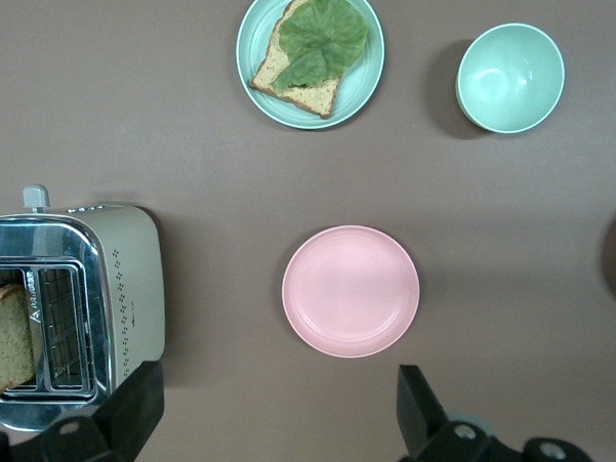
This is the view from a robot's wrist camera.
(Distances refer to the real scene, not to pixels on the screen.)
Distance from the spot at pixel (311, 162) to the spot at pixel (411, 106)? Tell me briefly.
Approximately 0.16 m.

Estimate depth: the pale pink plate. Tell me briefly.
It's about 0.59 m away.

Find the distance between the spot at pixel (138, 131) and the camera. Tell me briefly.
0.57 m from the camera.

